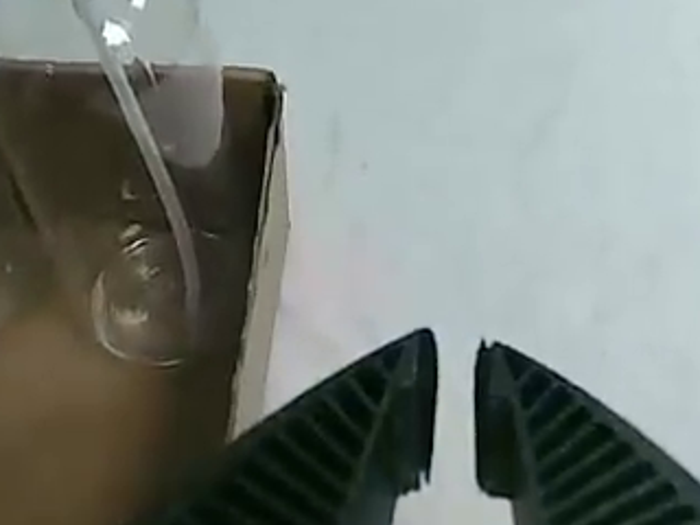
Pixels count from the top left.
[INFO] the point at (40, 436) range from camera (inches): 9.2
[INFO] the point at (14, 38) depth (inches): 6.9
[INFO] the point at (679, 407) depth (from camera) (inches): 9.0
